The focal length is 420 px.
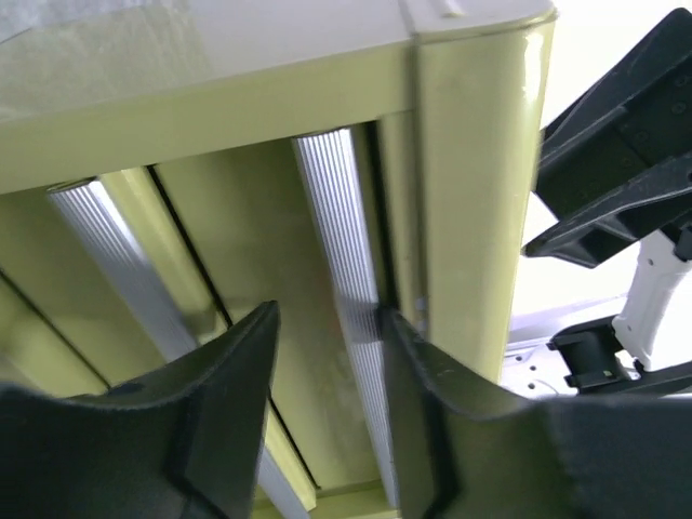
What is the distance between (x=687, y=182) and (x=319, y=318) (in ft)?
0.544

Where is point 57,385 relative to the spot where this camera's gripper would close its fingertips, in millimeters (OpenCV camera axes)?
(-99, 28, 4)

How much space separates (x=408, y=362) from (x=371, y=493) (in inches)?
7.89

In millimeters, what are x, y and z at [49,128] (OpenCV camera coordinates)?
(-65, -30, 92)

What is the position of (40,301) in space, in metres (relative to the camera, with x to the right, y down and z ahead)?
(-0.099, 0.013, 0.137)

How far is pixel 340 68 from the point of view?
0.291ft

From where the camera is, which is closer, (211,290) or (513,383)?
(211,290)

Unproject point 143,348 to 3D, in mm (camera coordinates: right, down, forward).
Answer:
(-72, 31, 151)

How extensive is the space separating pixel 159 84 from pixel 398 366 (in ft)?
0.262

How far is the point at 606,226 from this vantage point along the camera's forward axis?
19.1 centimetres

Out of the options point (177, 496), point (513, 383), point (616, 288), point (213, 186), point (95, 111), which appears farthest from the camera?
point (616, 288)

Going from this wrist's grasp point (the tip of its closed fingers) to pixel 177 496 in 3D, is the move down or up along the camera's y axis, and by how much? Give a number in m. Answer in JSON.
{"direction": "down", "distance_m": 0.019}

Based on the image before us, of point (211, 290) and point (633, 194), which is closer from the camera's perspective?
point (211, 290)

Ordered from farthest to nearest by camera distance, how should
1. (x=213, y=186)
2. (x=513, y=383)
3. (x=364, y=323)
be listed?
(x=513, y=383)
(x=364, y=323)
(x=213, y=186)

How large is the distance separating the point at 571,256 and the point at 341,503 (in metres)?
0.193

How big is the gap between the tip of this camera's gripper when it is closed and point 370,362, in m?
0.025

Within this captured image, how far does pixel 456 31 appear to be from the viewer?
0.277ft

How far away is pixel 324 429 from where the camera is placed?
202 millimetres

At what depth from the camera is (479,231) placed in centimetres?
11.5

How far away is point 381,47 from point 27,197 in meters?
0.098

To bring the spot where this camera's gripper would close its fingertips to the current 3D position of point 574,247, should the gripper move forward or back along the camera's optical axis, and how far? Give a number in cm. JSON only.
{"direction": "forward", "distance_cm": 4.9}

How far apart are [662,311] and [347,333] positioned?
37.5cm

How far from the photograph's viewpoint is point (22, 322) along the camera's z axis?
13.9 centimetres

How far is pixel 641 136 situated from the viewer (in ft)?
0.673

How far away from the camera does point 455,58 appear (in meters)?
0.087

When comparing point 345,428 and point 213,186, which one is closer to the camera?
point 213,186

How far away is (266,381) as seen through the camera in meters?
0.119
